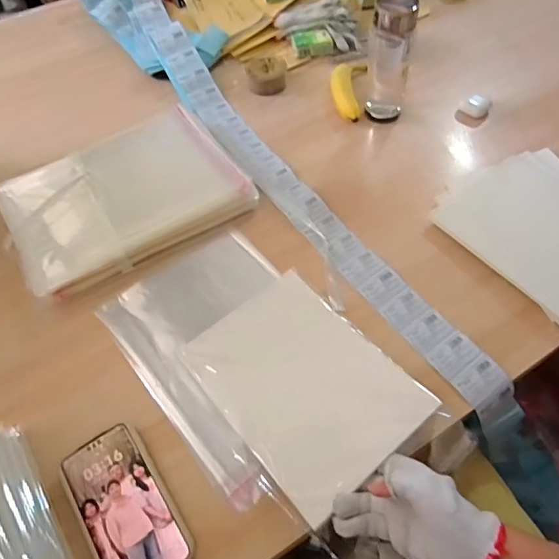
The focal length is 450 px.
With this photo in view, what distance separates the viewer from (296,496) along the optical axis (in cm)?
44.6

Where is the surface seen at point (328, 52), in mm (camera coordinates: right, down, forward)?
(99, -450, 890)

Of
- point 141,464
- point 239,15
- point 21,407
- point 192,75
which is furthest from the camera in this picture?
point 239,15

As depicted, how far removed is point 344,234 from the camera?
65.2cm

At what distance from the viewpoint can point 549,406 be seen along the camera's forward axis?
1.046 metres

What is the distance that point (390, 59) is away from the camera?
0.690 metres

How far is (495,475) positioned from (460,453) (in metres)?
0.145

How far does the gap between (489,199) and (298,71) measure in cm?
45.1

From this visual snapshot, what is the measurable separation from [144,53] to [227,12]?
0.205m

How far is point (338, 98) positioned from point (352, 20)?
242mm

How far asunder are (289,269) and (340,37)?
0.547 m

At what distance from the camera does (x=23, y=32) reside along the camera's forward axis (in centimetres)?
98.5

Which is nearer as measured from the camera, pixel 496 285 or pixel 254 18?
pixel 496 285

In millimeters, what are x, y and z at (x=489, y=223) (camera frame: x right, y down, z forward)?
(324, -86, 678)

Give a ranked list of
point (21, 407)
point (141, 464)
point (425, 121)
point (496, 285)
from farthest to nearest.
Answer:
point (425, 121) → point (21, 407) → point (496, 285) → point (141, 464)

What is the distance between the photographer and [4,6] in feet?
7.307

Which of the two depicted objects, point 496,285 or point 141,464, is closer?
point 141,464

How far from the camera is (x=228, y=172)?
69.3 centimetres

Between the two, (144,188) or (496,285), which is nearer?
(496,285)

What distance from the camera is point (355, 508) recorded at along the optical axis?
43.0 centimetres

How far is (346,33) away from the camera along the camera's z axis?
896mm

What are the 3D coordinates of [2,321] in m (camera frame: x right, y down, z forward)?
(-0.391, 0.059, 0.661)

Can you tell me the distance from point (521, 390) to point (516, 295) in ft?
2.015
